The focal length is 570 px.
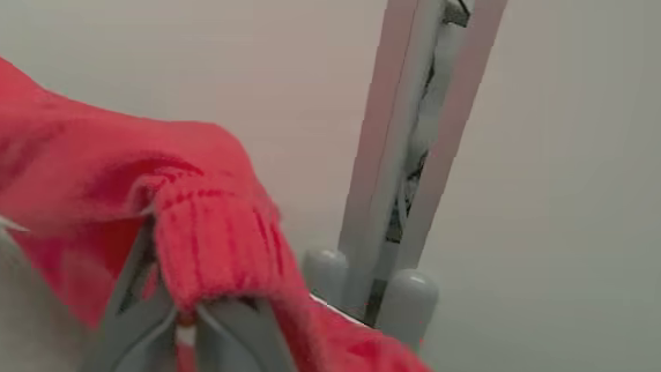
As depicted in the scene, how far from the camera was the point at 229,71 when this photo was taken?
31.0 centimetres

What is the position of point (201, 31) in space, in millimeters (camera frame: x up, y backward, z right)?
(85, -304, -69)

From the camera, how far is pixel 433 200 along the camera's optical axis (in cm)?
30.9

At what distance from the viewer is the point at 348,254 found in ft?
1.092

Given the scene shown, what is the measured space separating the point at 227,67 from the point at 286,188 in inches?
3.03

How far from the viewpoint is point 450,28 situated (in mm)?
269

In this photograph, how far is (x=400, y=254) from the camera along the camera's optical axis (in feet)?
1.066

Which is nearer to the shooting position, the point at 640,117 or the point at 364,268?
the point at 640,117

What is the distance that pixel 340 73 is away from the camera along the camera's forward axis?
0.291 metres

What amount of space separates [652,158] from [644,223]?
30mm

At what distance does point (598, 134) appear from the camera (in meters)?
0.271

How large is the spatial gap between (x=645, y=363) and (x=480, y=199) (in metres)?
0.106

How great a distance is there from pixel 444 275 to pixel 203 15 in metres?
0.186

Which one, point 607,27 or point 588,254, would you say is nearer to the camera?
point 607,27

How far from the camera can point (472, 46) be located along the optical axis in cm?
27.1

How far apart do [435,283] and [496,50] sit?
12.6cm

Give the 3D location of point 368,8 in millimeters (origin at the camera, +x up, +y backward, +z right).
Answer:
(83, -271, 17)

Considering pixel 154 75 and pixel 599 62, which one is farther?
pixel 154 75

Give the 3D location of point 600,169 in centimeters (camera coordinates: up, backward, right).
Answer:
(0.8, -27.8, 11.1)

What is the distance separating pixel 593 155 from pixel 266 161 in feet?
0.503

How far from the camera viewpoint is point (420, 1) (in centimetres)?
26.5
